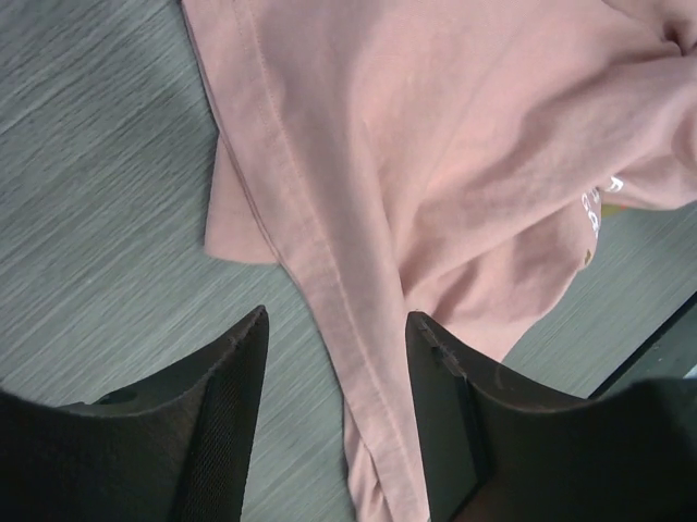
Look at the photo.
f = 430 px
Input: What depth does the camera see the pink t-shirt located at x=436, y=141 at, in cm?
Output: 20.1
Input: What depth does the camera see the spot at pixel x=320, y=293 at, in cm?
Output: 25.2
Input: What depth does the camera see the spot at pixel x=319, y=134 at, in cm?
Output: 19.0
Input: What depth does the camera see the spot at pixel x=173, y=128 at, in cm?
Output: 19.2
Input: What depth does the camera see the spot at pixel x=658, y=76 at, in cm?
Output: 26.0
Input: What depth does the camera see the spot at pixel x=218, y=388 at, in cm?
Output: 8.6
